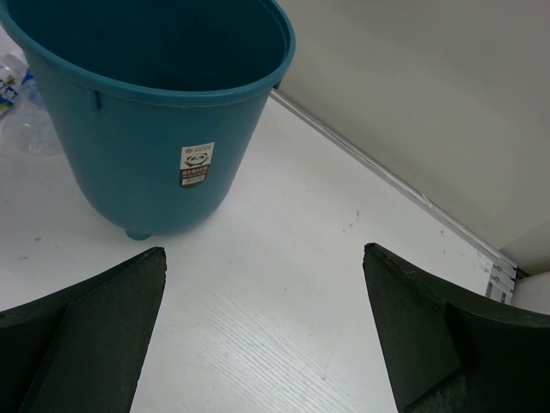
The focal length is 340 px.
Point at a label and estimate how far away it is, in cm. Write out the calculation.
Pixel: (193, 168)
Edge pixels: (180, 163), (209, 165)
Span in the image = √((209 - 180)² + (165 - 163)²) = 29 px
Actual span ≈ 2.9 cm
Distance from the camera = focal length · actual span / span in the image = 340 · 2.9 / 29 = 34.0 cm
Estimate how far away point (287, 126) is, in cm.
66.8
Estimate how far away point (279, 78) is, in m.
0.29
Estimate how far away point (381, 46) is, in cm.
58.4
